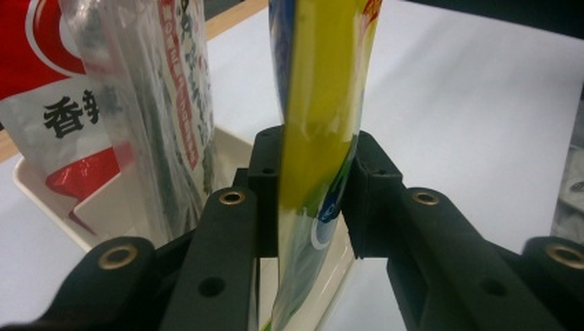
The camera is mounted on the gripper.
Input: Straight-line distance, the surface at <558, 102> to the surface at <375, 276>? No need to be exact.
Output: about 0.34 m
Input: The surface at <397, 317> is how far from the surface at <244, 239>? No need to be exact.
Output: about 0.20 m
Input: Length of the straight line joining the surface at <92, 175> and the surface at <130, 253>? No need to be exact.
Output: about 0.20 m
